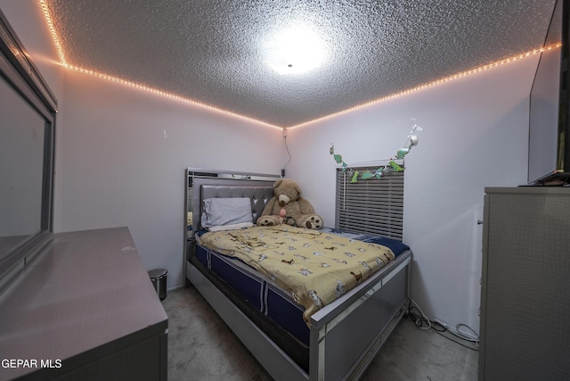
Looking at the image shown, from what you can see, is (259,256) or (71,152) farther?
(71,152)

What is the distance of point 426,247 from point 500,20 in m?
1.79

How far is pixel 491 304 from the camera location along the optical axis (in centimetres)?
102

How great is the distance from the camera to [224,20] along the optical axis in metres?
1.26

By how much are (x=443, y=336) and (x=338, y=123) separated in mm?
2522

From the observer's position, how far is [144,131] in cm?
225

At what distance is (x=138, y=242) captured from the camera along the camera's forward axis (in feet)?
7.28

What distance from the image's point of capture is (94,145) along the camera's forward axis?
197cm

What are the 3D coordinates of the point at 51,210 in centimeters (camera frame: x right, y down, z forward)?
(-141, 12, 120)

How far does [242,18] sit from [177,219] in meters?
2.18

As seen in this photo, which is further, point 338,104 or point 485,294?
point 338,104

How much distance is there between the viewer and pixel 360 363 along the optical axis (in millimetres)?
1276

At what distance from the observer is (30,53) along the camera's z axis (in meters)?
1.03

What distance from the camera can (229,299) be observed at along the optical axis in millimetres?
1674

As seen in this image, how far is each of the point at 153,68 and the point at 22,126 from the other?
4.09 ft

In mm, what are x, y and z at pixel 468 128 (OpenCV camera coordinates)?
(1649, -551, 1783)

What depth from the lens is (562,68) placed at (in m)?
0.81

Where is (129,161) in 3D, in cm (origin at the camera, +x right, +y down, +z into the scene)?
(-169, -32, 216)

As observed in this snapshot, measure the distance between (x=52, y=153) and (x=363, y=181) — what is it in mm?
2758

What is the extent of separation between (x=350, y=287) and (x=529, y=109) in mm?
1899

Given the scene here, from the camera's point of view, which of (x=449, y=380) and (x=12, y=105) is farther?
(x=449, y=380)

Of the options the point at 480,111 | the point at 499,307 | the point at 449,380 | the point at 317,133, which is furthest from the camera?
the point at 317,133

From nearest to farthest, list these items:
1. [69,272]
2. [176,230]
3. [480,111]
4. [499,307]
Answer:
[69,272], [499,307], [480,111], [176,230]
